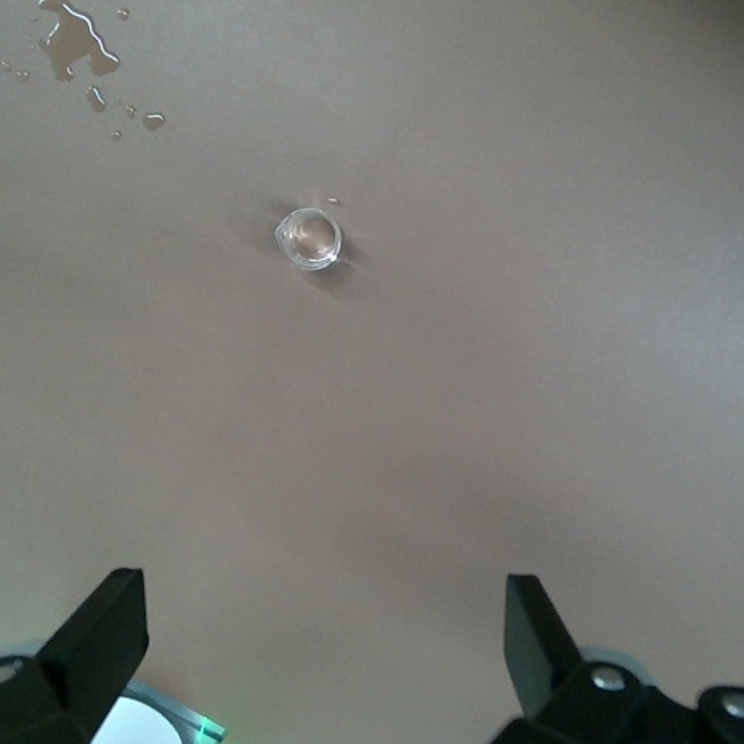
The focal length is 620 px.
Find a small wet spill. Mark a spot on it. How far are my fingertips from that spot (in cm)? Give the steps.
Where the fingertips would meet: at (330, 587), depth ≈ 16.4 cm
Small wet spill: at (72, 39), depth ≈ 51.4 cm
Forward = object depth − fingertip depth = 51.4 − 16.4 = 35.0 cm
Right of the fingertips ≈ -23.9 cm
Down from the fingertips ≈ -33.0 cm
Straight-line distance = √(forward² + right² + down²) = √(35.0² + (-23.9)² + (-33.0)²) = 53.7 cm
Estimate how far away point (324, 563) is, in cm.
61.0
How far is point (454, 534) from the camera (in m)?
0.599
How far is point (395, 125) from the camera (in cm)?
52.2
